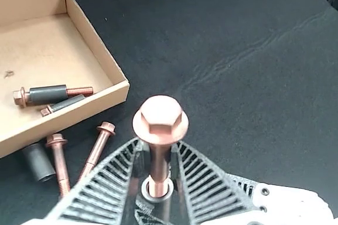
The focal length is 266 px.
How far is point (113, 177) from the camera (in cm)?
10.1
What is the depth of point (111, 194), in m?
0.092
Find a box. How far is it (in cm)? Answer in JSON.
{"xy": [53, 47], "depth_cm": 31.4}
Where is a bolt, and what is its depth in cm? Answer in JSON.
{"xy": [159, 124], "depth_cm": 10.5}
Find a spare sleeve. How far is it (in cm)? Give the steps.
Pixel: (37, 162)
Edge pixels: (30, 145), (47, 180)
Span in the image = sqrt((47 - 30)**2 + (180 - 145)**2) = 39 px
Physical span ~ 3.7 cm
Distance = focal length * physical span / span in the image = 266 * 3.7 / 39 = 25.2 cm
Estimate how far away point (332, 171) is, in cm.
37.7
